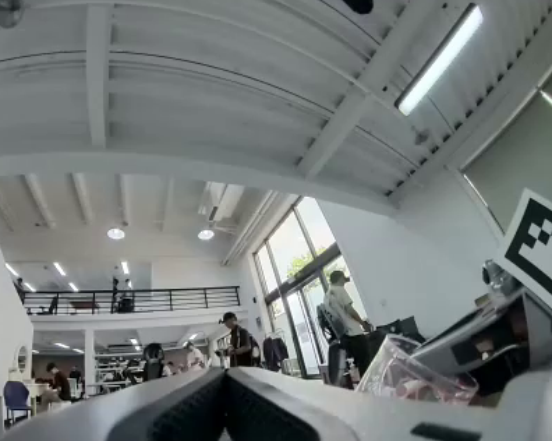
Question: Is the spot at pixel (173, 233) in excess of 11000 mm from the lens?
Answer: no

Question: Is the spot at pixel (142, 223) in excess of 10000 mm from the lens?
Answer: no

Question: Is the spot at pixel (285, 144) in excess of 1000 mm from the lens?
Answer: yes

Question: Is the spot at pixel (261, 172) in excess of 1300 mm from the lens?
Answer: yes

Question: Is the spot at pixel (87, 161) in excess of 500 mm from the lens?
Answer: yes

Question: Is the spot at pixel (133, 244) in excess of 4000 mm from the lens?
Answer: yes

